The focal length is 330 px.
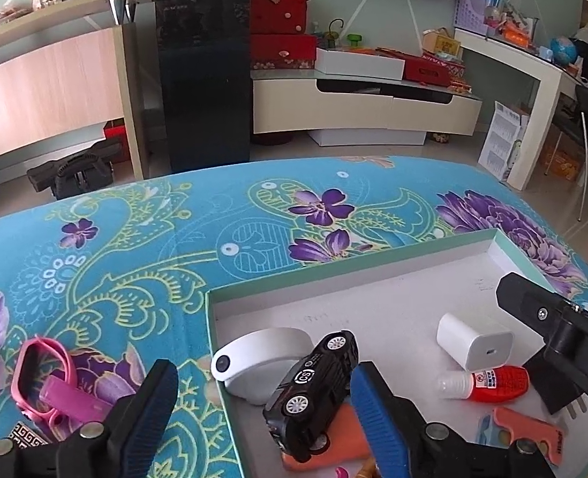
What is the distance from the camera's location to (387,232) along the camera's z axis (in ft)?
1.015

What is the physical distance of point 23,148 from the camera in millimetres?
1121

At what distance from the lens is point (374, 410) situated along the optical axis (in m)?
0.086

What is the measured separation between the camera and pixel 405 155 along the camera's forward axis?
1520 millimetres

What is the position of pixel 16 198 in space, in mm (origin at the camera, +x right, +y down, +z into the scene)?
(-1174, -220, 1038)

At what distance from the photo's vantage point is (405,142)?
1.593 m

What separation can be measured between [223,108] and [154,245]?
0.987 metres

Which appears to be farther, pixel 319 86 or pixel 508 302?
pixel 319 86

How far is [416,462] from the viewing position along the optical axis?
6.1 cm

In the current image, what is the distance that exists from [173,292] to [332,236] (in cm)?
14.6

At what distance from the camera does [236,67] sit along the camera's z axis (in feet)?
3.395

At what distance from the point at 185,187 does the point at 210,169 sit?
1.99 inches

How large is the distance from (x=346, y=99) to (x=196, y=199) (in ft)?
3.782

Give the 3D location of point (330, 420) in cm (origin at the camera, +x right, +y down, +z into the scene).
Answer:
(2.0, 9.0, 14.6)

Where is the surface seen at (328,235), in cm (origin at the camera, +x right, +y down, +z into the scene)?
(3.1, -0.3, 29.9)

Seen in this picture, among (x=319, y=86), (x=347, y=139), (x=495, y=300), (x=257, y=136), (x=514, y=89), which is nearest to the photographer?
(x=495, y=300)

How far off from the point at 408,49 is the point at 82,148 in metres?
1.779

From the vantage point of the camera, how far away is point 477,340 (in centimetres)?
17.2

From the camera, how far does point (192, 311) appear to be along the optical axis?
0.742 ft

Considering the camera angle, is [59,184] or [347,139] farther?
[347,139]

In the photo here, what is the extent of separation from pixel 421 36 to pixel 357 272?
6.281 feet

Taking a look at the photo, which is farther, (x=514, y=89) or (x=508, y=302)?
(x=514, y=89)

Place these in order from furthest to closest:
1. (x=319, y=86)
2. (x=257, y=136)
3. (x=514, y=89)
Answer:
(x=514, y=89)
(x=257, y=136)
(x=319, y=86)
